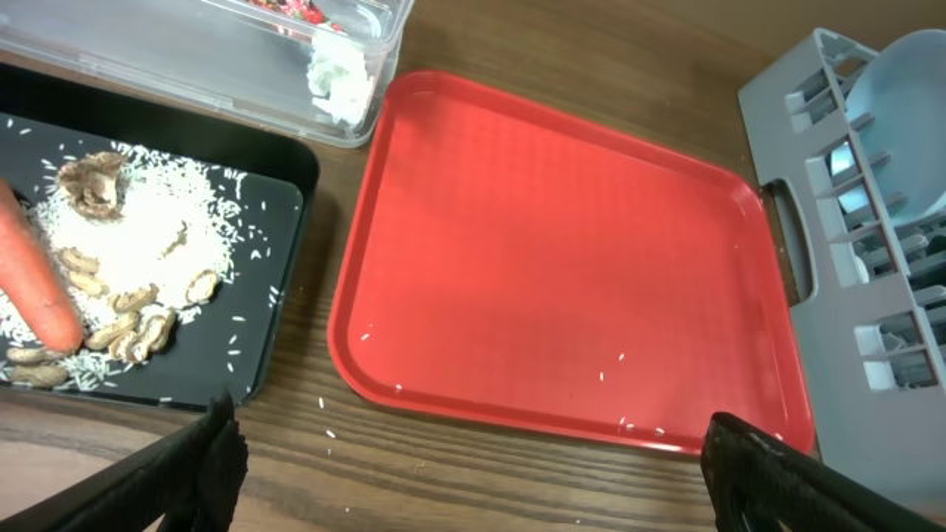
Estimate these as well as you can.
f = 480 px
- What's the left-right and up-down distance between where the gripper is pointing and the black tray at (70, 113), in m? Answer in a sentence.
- Depth aside, aligning with the black tray needs a move of 0.262m left and 0.027m up.
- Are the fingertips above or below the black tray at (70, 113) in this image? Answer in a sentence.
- In the image, the fingertips are below the black tray at (70, 113).
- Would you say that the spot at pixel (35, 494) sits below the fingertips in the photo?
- Yes.
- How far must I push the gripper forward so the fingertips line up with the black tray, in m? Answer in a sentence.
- The along-axis distance from the fingertips to the black tray works out to 0.249m.
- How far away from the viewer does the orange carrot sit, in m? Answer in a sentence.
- In camera coordinates, the orange carrot has a depth of 0.255m.
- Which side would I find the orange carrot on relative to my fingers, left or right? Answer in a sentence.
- To grasp the orange carrot, the jaws have to slide left.
